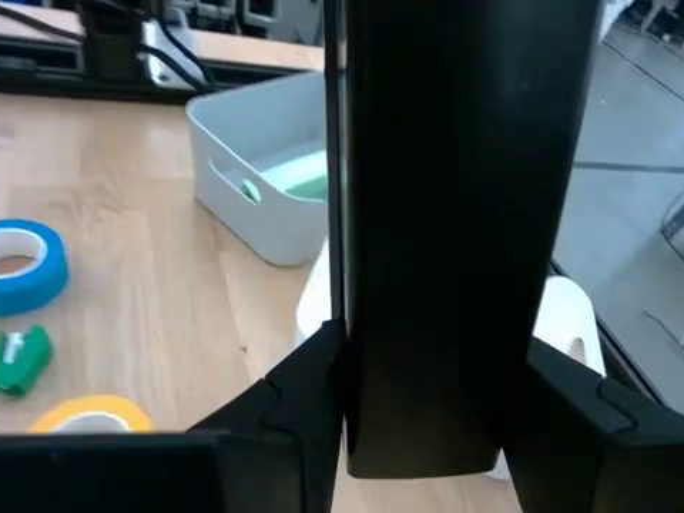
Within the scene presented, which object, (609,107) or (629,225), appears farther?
(609,107)

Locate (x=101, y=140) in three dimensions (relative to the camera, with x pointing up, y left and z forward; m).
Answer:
(0.105, 0.217, 0.432)

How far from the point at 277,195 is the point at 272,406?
0.880ft

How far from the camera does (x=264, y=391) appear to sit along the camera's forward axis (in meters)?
0.070

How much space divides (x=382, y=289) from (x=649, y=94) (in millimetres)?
5107

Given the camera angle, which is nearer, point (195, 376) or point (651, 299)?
point (195, 376)

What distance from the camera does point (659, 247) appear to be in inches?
89.59

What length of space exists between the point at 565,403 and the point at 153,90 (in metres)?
0.514

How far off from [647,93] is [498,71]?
5127mm

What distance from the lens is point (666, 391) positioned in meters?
1.591

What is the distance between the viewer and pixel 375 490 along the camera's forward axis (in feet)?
0.911

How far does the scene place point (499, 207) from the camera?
0.065 m

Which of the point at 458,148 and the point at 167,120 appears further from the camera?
the point at 167,120

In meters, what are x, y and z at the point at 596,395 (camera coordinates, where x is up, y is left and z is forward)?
(-0.020, -0.037, 0.065)

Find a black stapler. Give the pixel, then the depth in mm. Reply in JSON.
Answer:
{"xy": [460, 227], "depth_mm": 66}

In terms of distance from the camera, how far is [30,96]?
44.8 centimetres

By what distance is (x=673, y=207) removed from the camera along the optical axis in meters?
2.643

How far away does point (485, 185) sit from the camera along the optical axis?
6.3cm
